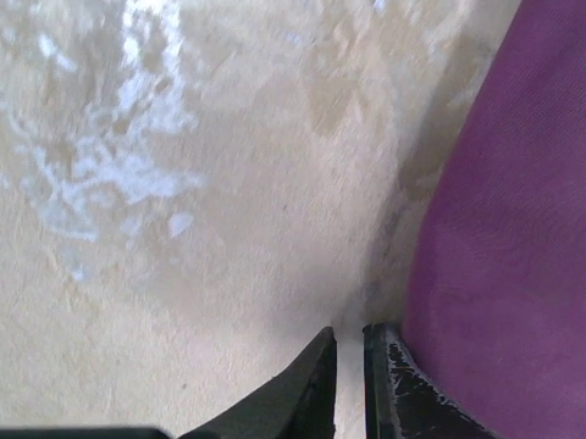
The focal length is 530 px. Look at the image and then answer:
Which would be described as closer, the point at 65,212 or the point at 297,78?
the point at 297,78

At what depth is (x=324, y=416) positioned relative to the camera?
4.15 inches

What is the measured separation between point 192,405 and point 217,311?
38 mm

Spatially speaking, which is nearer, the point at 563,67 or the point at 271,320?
the point at 563,67

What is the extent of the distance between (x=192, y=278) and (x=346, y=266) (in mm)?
42

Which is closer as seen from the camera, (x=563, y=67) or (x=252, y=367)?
(x=563, y=67)

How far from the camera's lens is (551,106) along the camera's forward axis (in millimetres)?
110

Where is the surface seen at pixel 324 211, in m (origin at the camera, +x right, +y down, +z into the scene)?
(0.008, -0.002, 0.134)

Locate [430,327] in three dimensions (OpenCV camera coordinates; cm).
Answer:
(3.7, 2.9, 13.7)

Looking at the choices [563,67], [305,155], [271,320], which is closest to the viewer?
[563,67]

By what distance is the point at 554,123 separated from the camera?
11.1 cm

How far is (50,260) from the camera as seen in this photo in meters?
0.152

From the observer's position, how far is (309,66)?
0.391ft

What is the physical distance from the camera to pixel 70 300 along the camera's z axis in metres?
0.158

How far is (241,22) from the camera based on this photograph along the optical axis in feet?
0.387

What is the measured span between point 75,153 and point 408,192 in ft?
0.266

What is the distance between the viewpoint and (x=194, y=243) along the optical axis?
14.3cm

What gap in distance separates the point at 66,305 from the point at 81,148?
1.90 inches

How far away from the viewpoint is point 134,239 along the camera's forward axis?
0.478 ft

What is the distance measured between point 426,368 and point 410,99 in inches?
2.84

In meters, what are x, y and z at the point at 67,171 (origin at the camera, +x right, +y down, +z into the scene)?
(-0.054, -0.011, 0.140)

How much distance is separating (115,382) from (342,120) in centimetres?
10.8

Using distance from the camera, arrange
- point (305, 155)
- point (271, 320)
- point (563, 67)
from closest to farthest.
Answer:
1. point (563, 67)
2. point (305, 155)
3. point (271, 320)
